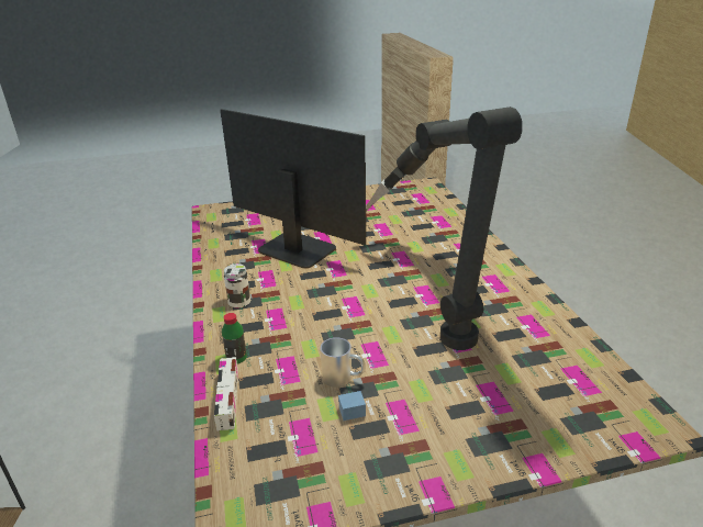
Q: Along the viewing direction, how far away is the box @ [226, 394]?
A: 1.2 m.
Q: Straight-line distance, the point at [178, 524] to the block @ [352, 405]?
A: 1.2 m.
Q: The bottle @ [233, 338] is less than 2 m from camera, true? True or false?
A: True.
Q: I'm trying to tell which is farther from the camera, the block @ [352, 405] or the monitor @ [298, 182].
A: The monitor.
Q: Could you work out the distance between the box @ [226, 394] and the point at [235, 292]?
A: 0.4 m.
